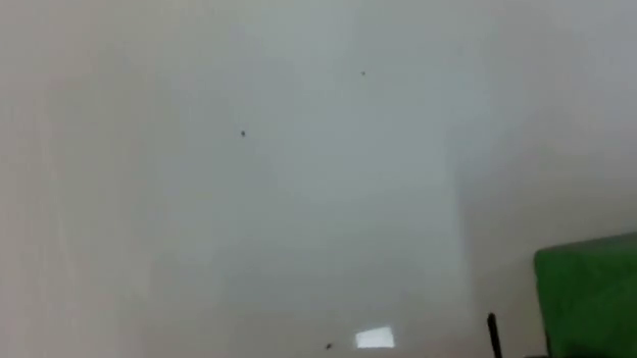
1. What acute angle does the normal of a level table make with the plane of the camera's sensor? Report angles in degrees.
73
